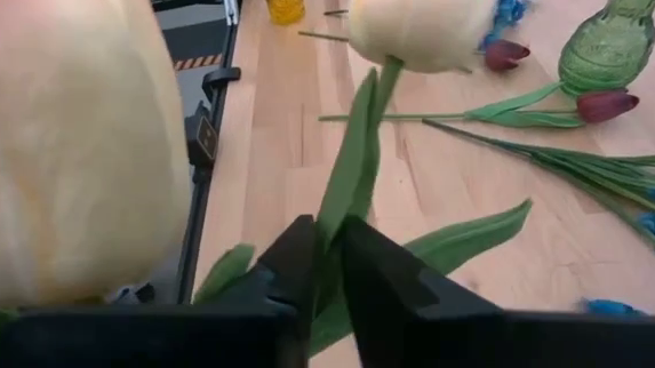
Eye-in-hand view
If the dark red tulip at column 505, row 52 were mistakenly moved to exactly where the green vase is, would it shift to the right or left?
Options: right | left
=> right
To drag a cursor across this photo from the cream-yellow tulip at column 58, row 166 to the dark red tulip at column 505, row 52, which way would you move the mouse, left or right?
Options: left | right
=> right
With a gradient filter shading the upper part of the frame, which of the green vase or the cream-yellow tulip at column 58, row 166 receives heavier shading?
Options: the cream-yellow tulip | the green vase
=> the green vase
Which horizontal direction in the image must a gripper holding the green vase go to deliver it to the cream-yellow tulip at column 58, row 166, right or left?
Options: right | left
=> left
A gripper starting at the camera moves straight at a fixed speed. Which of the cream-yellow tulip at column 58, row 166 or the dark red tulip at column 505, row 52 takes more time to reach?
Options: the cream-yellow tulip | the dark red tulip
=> the dark red tulip
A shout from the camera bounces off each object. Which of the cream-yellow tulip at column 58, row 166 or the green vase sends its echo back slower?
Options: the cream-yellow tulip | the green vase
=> the green vase
